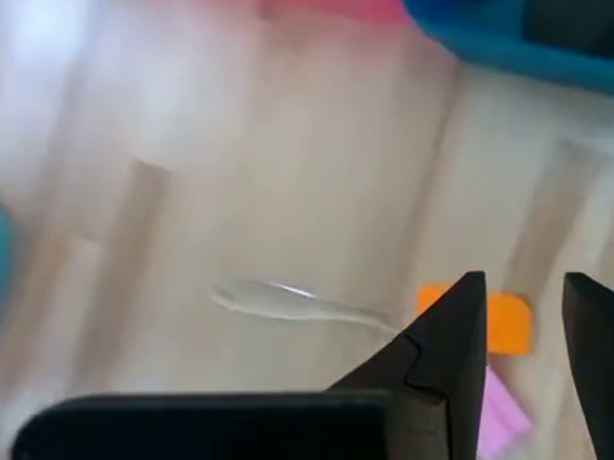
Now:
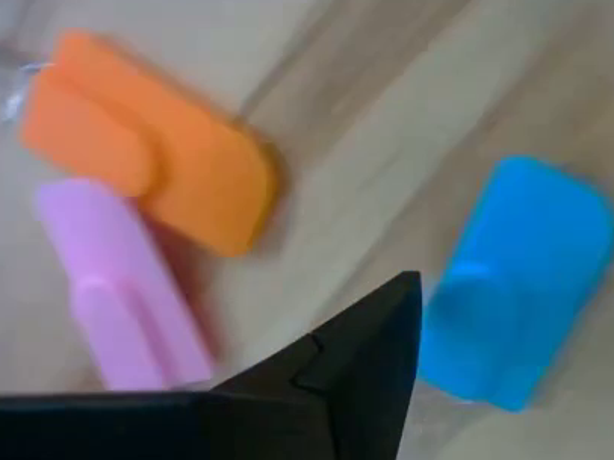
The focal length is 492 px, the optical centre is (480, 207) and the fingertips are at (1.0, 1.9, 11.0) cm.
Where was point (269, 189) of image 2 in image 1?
[529, 315]
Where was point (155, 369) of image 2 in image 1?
[502, 427]
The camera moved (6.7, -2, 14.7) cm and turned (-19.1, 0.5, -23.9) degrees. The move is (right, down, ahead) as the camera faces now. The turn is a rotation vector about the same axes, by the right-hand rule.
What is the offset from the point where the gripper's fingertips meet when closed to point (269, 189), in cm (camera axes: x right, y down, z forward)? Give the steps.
In image 1: (529, 315)
Lens distortion: small
Without the rotation = (529, 315) rotated by (19.1, -0.5, 23.9) degrees = (510, 163)
Shift in x = 510 - 269 = 241 px
Pixels from centre = 510 - 480 = 30 px
Depth = (focal length * move right - pixels from centre * move ahead) / shift = (492 * 6.7 - 30 * 14.7) / 241 = (3296.4 - 441) / 241 = 2855.4 / 241 = 11.8 cm
Right of the camera = (x - centre x) * depth / focal length = (269 - 480) * 11.8 / 492 = -5.1 cm
Down from the camera = (y - centre y) * depth / focal length = (189 - 207) * 11.8 / 492 = -0.4 cm
From the fingertips = (right, down, depth) - fingertips = (-5.1, -0.4, 11.8) - (1.0, 1.9, 11.0) = (-6.1, -2.3, 0.8) cm
Between the fingers? no
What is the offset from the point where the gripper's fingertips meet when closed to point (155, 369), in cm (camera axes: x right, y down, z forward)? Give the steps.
In image 1: (502, 427)
Lens distortion: small
Without the rotation = (502, 427) rotated by (19.1, -0.5, 23.9) degrees = (445, 244)
Shift in x = 445 - 155 = 290 px
Pixels from centre = 445 - 480 = -35 px
Depth = (focal length * move right - pixels from centre * move ahead) / shift = (492 * 6.7 - (-35) * 14.7) / 290 = (3296.4 - (-514.5)) / 290 = 3810.9 / 290 = 13.1 cm
Right of the camera ≈ -8.8 cm
Down from the camera ≈ 4.4 cm
From the fingertips = (right, down, depth) - fingertips = (-8.8, 4.4, 13.1) - (1.0, 1.9, 11.0) = (-9.8, 2.5, 2.1) cm
Between the fingers? no
